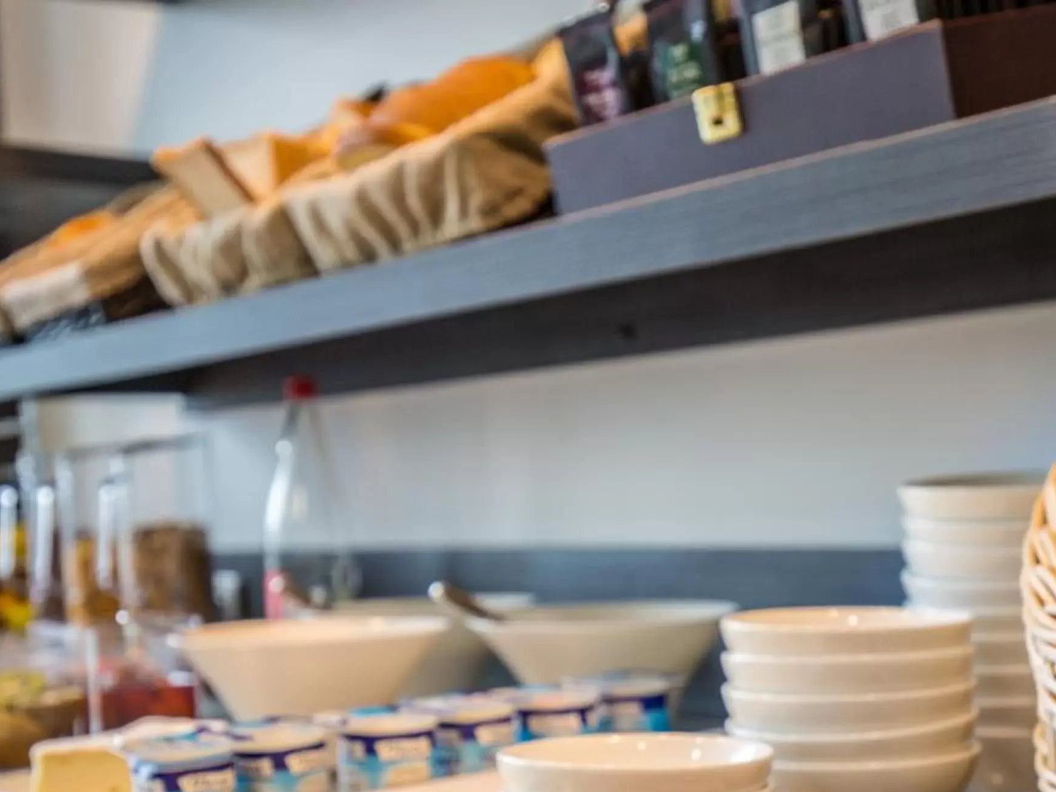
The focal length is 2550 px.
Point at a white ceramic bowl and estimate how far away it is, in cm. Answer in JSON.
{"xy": [633, 771], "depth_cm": 124.5}
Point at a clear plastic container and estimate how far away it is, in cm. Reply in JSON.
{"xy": [155, 531], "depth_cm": 250.9}
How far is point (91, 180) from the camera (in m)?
2.564
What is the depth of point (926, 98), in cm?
127.5
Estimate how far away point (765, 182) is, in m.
1.351
